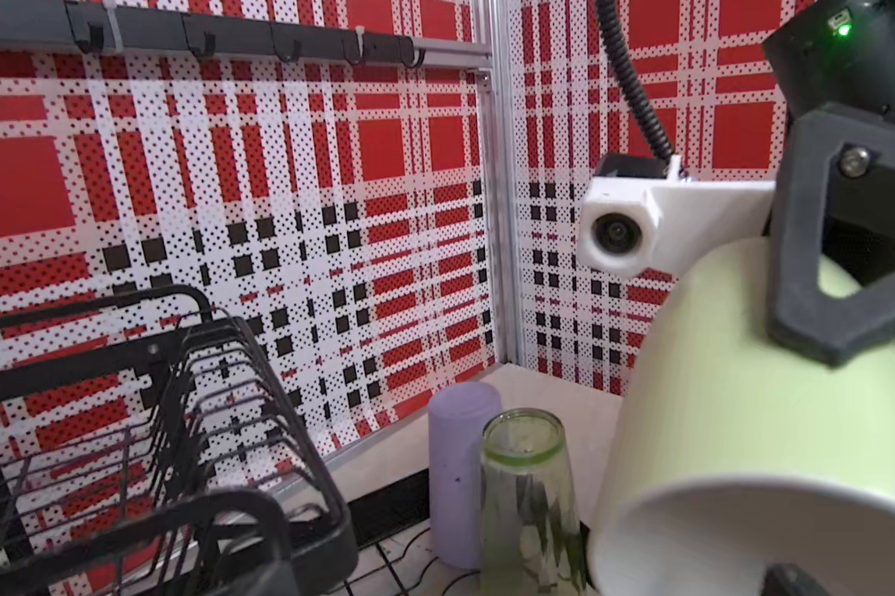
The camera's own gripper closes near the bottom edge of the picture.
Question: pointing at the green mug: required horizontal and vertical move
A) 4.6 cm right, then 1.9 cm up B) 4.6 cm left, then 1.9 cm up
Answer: A) 4.6 cm right, then 1.9 cm up

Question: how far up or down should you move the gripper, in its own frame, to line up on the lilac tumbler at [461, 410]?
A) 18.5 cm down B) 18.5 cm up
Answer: A) 18.5 cm down

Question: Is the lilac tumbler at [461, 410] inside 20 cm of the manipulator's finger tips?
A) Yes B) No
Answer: B) No

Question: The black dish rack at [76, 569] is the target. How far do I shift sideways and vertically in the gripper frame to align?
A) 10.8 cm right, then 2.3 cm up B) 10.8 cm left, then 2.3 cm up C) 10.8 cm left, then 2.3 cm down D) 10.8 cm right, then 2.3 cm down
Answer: C) 10.8 cm left, then 2.3 cm down

